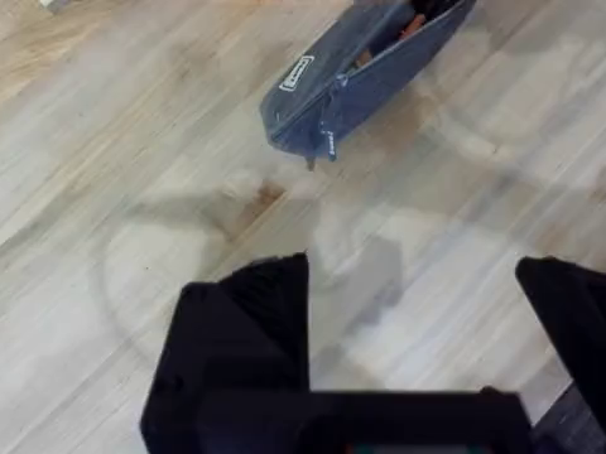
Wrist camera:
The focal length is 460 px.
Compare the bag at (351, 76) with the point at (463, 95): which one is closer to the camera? The bag at (351, 76).
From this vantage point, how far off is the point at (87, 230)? Roughly 42.1 centimetres.
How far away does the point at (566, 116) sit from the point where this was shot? Roughly 49.7 centimetres.
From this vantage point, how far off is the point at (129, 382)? Roughly 42.1 centimetres.
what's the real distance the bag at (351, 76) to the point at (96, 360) Roughly 33.3 centimetres.
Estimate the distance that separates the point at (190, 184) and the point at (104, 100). Roughly 10.9 centimetres.
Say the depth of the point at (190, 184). Roughly 43.6 centimetres.
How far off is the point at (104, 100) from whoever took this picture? Roughly 42.7 centimetres.
